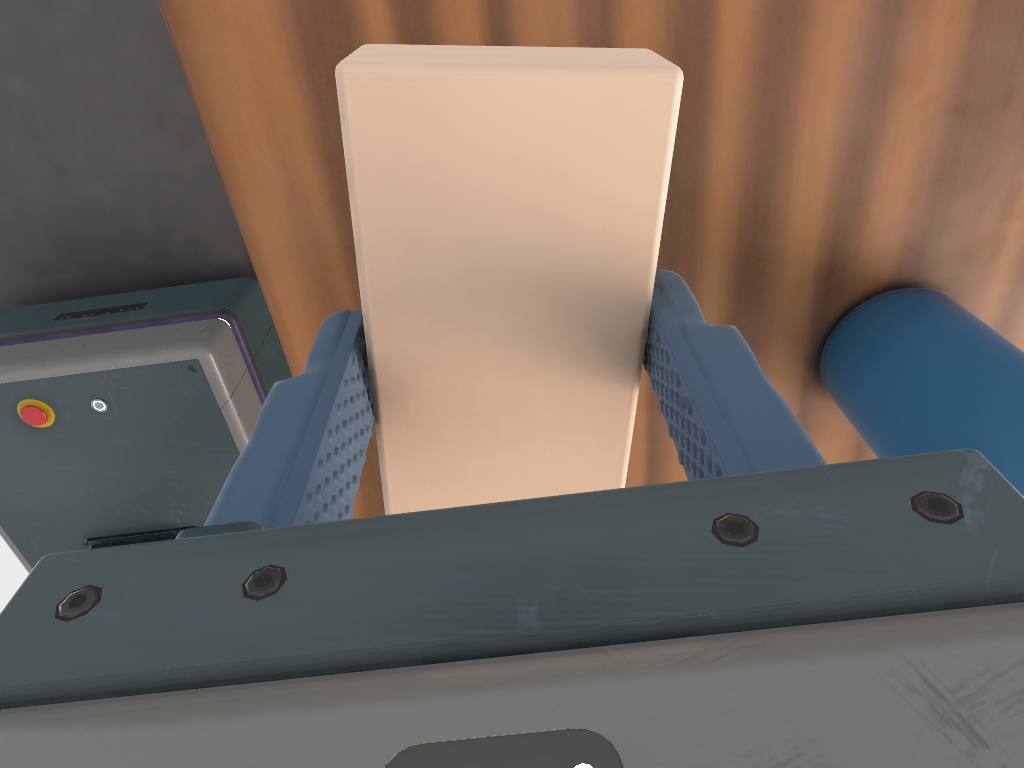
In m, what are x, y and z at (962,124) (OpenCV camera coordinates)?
(0.185, -0.107, 0.277)

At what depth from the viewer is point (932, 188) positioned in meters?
0.29

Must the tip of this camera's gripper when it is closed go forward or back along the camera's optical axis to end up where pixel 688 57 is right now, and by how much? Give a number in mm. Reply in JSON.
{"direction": "forward", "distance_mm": 97}

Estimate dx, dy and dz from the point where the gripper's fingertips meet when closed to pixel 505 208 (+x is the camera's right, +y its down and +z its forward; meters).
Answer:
(0.001, -0.019, -0.037)

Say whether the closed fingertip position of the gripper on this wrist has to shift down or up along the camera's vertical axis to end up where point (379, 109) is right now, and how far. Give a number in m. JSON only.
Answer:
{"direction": "up", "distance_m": 0.034}

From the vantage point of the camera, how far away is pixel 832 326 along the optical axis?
1.071 ft

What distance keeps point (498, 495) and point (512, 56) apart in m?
0.10

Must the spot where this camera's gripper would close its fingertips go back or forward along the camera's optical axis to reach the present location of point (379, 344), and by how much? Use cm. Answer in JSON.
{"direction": "back", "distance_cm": 2.2}

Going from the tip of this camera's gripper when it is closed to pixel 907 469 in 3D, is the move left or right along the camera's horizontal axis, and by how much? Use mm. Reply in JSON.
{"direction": "right", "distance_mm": 46}

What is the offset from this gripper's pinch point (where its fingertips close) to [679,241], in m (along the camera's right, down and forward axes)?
(0.077, -0.050, 0.137)

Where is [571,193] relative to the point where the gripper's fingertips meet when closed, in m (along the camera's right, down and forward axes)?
(0.013, -0.022, -0.038)

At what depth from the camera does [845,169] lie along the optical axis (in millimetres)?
285

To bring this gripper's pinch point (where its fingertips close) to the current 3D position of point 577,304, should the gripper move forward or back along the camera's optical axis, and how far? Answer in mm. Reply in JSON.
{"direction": "back", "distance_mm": 26}

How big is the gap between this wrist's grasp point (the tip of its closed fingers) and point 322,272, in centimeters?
16.7

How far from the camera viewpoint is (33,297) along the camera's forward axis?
3.644 feet

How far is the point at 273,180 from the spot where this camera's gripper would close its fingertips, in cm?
16.8

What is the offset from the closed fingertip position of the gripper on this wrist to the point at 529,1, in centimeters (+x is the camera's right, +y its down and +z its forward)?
(0.8, -12.7, 8.5)

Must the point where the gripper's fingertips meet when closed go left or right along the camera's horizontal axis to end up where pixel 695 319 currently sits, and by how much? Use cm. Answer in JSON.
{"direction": "right", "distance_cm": 3.8}

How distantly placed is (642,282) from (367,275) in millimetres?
55
